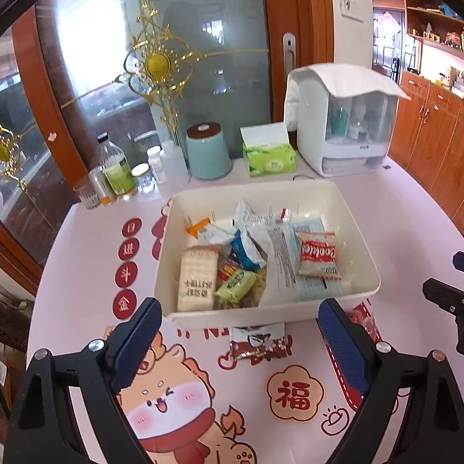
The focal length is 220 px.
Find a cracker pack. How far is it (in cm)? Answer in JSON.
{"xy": [198, 280], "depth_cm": 33.0}
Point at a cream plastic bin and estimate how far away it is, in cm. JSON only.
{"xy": [360, 246], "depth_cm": 30.1}
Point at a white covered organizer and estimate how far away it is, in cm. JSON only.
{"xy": [342, 125], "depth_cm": 43.2}
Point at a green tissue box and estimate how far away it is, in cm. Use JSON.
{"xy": [269, 159], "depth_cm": 51.8}
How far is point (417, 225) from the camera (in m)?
0.408
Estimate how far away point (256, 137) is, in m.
0.526
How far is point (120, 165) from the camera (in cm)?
48.4
